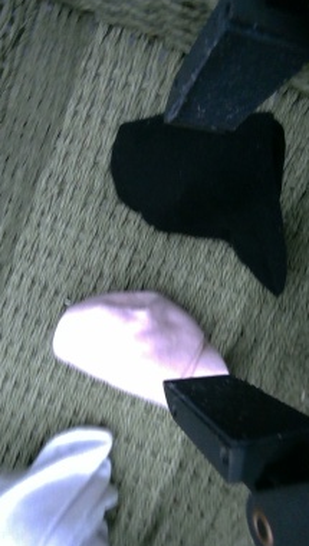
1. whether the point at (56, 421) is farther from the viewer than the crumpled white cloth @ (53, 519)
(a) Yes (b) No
a
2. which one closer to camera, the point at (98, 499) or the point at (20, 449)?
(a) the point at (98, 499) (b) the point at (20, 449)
a
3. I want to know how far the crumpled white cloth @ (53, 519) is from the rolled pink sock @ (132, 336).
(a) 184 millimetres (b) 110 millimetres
b
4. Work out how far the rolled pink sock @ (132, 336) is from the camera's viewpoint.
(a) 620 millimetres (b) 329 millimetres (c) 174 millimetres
c
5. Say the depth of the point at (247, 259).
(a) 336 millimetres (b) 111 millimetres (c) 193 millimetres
c
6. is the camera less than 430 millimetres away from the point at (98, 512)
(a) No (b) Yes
b
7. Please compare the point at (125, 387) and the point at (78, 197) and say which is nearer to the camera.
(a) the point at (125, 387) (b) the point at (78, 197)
a
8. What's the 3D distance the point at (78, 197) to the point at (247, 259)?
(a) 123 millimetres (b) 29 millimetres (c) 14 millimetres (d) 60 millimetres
a
